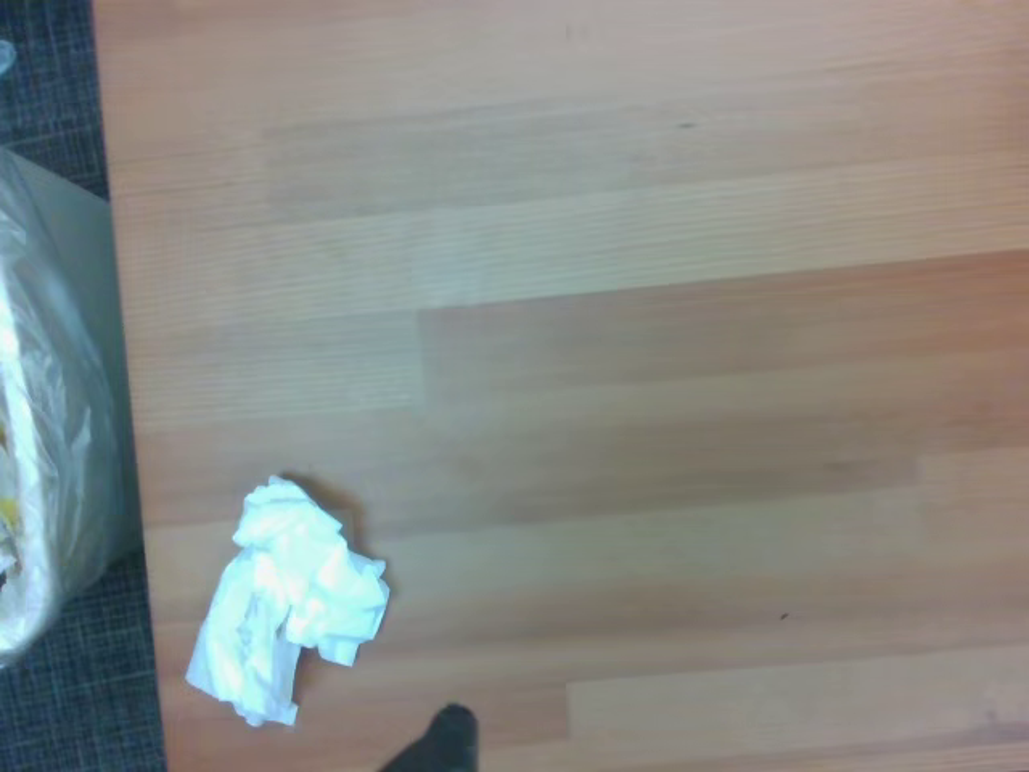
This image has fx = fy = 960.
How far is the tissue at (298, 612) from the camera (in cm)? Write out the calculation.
Physical size ≈ 7.2 cm
Edges: (217, 584), (372, 638)
Size in pixels = sqrt((372 - 217)^2 + (638 - 584)^2) = 164 px
Distance = focal length * physical size / size in pixels = 960 * 7.2 / 164 = 42.1 cm
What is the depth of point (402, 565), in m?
0.442
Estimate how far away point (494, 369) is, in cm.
44.2
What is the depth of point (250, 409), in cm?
44.3
